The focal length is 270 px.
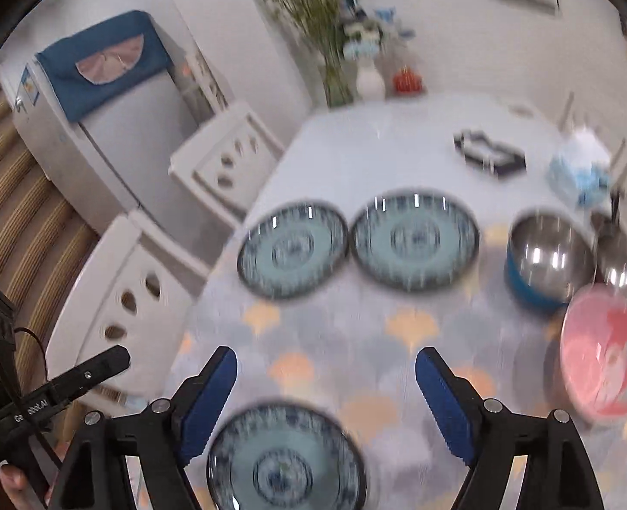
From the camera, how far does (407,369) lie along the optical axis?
241mm

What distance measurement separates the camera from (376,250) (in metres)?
0.348

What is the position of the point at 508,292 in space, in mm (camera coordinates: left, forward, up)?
(-230, 250, -39)

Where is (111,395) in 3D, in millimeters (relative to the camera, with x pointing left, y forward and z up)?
(386, 339, -248)

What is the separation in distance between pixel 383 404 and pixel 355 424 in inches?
1.38

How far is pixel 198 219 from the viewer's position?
1.105 meters

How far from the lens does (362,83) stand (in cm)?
70.4

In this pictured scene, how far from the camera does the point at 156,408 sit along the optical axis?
6.5cm

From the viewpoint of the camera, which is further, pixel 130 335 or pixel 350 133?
pixel 350 133

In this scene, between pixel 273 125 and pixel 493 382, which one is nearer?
pixel 493 382

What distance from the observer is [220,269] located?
0.424 meters

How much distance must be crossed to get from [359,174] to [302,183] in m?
0.119

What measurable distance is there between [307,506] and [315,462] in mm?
50

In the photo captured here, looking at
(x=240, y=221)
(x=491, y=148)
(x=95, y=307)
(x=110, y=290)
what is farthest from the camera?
(x=240, y=221)

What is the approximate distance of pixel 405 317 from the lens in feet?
0.915

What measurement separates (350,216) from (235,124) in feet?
1.544

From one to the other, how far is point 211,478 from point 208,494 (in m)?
0.029

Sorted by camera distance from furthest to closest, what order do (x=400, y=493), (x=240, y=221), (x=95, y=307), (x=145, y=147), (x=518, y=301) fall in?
(x=145, y=147) > (x=240, y=221) > (x=95, y=307) > (x=518, y=301) > (x=400, y=493)

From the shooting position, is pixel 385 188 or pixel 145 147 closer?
pixel 385 188

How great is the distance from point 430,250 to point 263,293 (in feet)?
0.758

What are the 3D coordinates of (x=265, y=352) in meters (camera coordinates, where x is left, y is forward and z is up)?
(0.059, 0.305, -0.117)

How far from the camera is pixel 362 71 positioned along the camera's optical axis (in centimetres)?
68.0

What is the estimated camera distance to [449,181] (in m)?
0.416
